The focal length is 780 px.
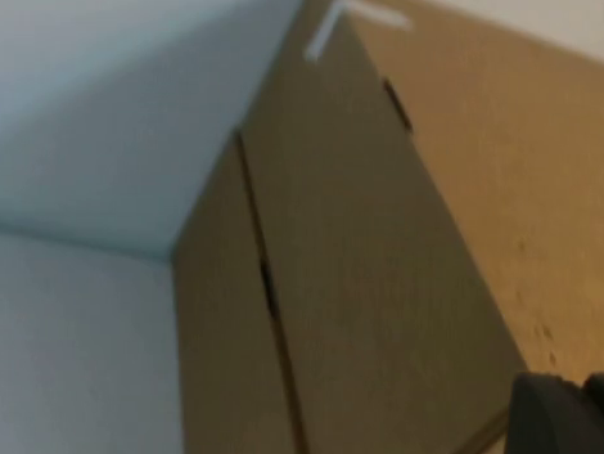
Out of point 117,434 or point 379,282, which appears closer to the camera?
point 379,282

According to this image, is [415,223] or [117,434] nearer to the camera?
[415,223]

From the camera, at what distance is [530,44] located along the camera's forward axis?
55.8 cm

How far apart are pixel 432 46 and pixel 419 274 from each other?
0.624 ft

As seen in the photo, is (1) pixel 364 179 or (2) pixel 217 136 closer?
(1) pixel 364 179

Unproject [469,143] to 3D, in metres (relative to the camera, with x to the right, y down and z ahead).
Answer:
(0.084, -0.042, 0.398)

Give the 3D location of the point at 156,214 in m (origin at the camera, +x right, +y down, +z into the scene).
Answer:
(-0.120, -0.011, 0.640)

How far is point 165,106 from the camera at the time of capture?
1.866 feet

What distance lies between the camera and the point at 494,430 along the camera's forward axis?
10.97 inches

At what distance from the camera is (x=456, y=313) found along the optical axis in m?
0.314

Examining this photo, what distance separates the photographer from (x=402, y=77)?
0.428 m

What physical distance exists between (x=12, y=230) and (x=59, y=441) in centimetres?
20.3

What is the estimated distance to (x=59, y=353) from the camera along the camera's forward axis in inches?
22.32

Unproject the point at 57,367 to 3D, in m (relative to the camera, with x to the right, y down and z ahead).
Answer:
(-0.176, 0.101, 0.556)

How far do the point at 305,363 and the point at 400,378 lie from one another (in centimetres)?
9.0

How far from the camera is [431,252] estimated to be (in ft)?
1.113

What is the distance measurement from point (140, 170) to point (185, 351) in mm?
144

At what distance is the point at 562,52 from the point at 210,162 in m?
0.271

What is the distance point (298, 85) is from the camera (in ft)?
1.677

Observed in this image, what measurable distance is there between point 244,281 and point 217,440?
4.12 inches

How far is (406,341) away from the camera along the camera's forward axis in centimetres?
33.8
